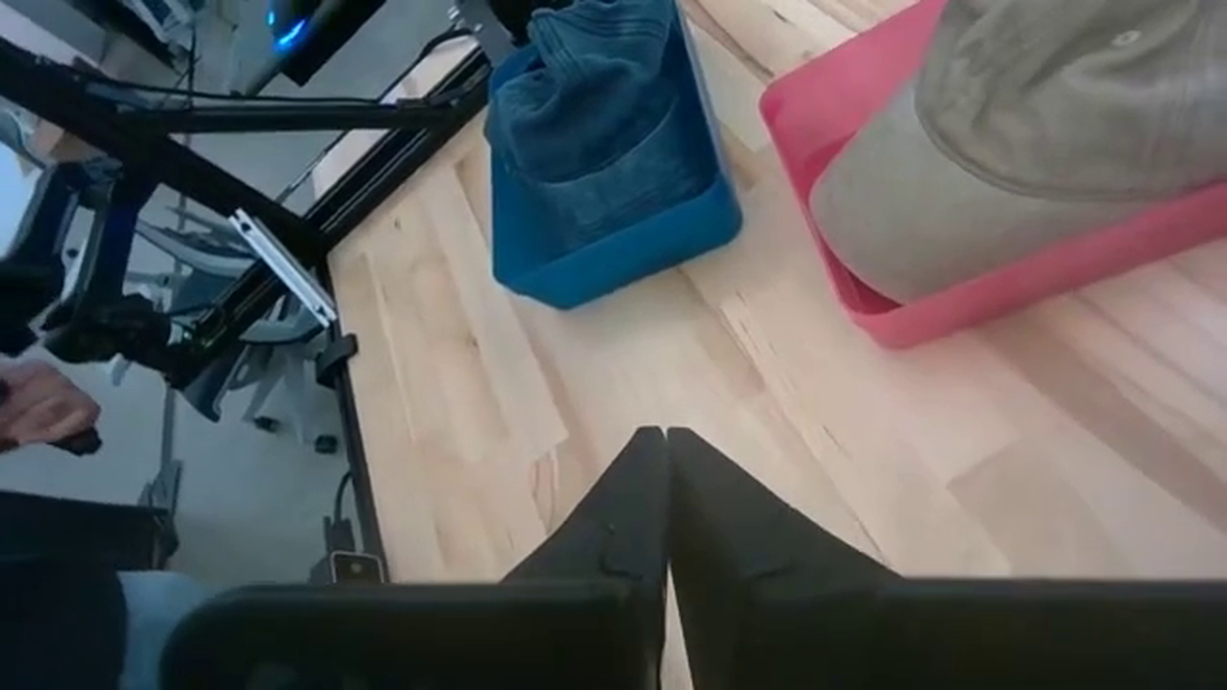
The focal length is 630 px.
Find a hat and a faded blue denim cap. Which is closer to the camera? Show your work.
Hat: pixel (1055, 123), depth ≈ 27.7 cm
Faded blue denim cap: pixel (585, 123), depth ≈ 44.9 cm
Comparison: 27.7 < 44.9
Closer: hat
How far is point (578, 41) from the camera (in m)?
0.439
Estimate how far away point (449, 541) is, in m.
0.487
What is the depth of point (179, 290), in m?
1.770
